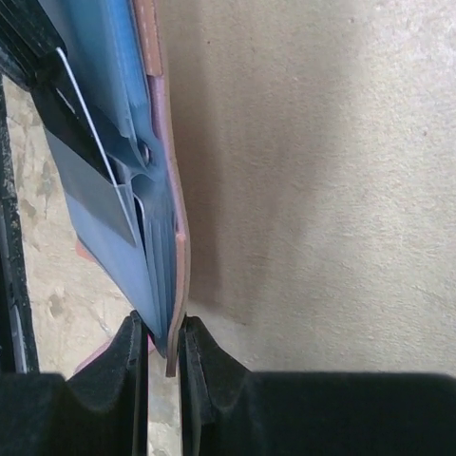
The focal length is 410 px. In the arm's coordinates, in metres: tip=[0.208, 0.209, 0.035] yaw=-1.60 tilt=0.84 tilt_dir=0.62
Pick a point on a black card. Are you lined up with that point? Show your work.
Black card: pixel (73, 123)
Spot straight below the gripper: (210, 311)
Error right in the image ≈ -0.007 m
Error up in the image ≈ 0.070 m
Image right, in the arm's axes = (cos(yaw), sin(yaw)) = (cos(-1.60), sin(-1.60)) = (-0.029, -1.000)
Image up, in the arm's axes = (-sin(yaw), cos(yaw)) = (1.000, -0.029)
Move = error right × image right + error up × image up = -0.007 × (-0.029, -1.000) + 0.070 × (1.000, -0.029) = (0.070, 0.005) m
Target = tip + move = (0.208, 0.209) + (0.070, 0.005) = (0.278, 0.214) m
Distance to move = √(0.070² + 0.005²) = 0.070 m
Lined up (within 0.02 m)? 0.070 ≥ 0.02, so no
